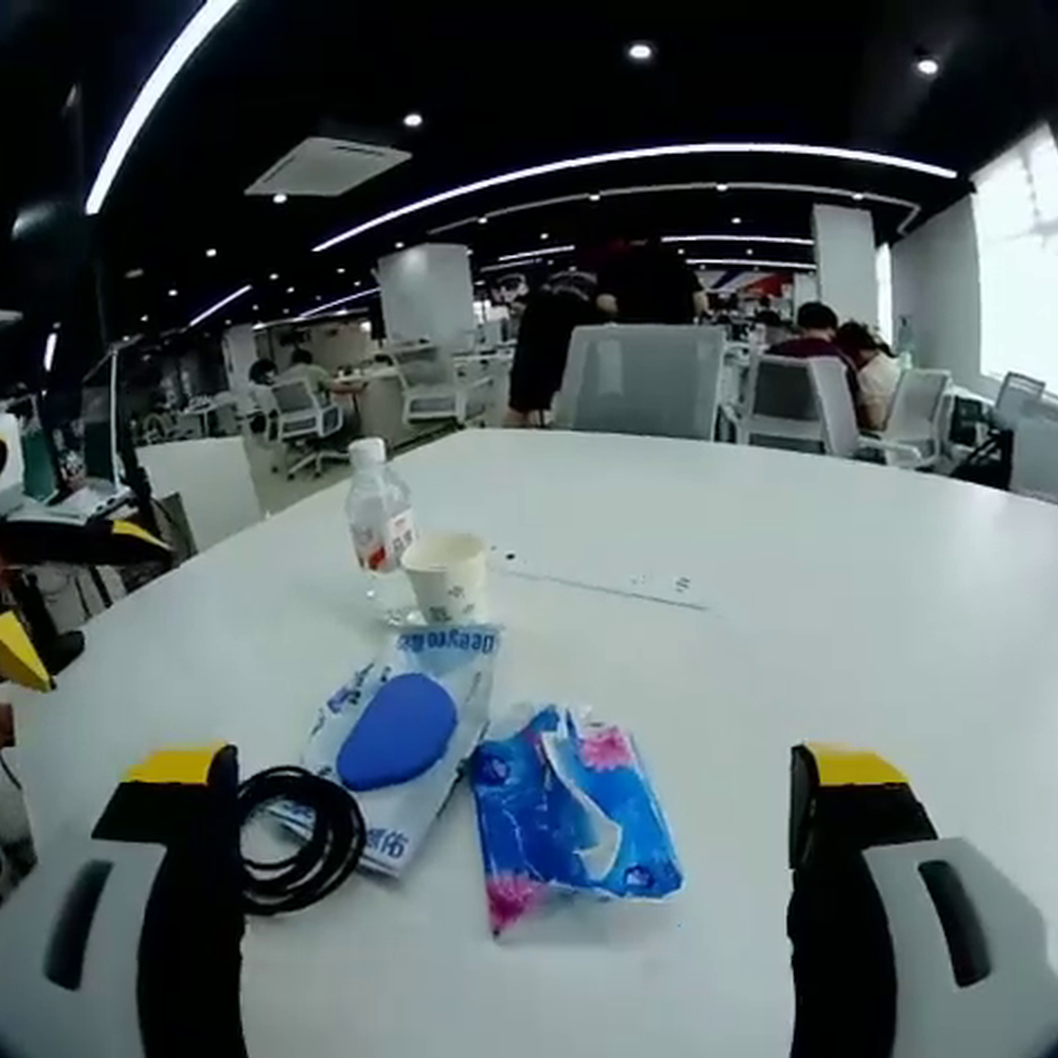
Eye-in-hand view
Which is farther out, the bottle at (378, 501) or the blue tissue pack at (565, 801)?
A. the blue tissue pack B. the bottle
B
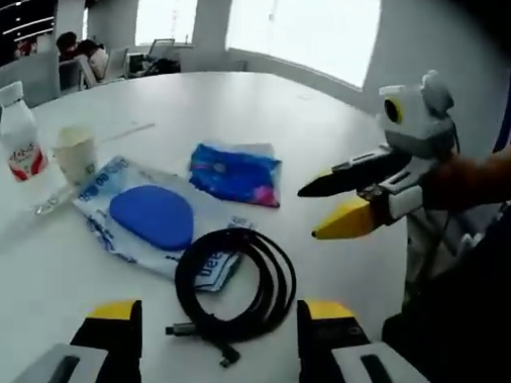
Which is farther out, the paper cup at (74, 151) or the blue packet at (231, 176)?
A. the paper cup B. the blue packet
B
